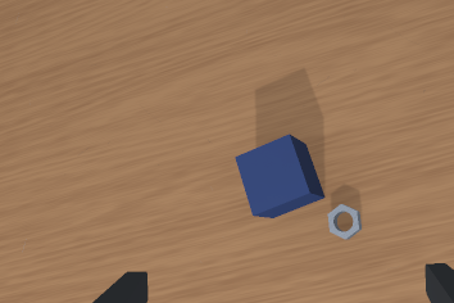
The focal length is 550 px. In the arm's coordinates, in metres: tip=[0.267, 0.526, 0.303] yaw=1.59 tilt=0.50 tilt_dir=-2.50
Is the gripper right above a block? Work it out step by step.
Block: pixel (278, 177)
Where the gripper would land: (394, 258)
Error right in the picture ≈ -0.062 m
Error up in the picture ≈ 0.050 m
Picture right, in the arm's axes = (cos(yaw), sin(yaw)) = (cos(1.59), sin(1.59)) = (-0.019, 1.000)
Picture up, in the arm's axes = (-sin(yaw), cos(yaw)) = (-1.000, -0.019)
Move = error right × picture right + error up × picture up = -0.062 × (-0.019, 1.000) + 0.050 × (-1.000, -0.019) = (-0.049, -0.063) m
Goal = tip + move = (0.267, 0.526) + (-0.049, -0.063) = (0.218, 0.463) m
Length of the move = √((-0.049)² + (-0.063)²) = 0.080 m
Lined up (within 0.02 m)? 0.080 ≥ 0.02, so no
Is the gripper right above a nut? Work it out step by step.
Nut: pixel (335, 217)
Where the gripper would land: (394, 258)
Error right in the picture ≈ -0.036 m
Error up in the picture ≈ 0.026 m
Picture right, in the arm's axes = (cos(yaw), sin(yaw)) = (cos(1.59), sin(1.59)) = (-0.019, 1.000)
Picture up, in the arm's axes = (-sin(yaw), cos(yaw)) = (-1.000, -0.019)
Move = error right × picture right + error up × picture up = -0.036 × (-0.019, 1.000) + 0.026 × (-1.000, -0.019) = (-0.025, -0.036) m
Goal = tip + move = (0.267, 0.526) + (-0.025, -0.036) = (0.242, 0.490) m
Length of the move = √((-0.025)² + (-0.036)²) = 0.044 m
Lined up (within 0.02 m)? 0.044 ≥ 0.02, so no
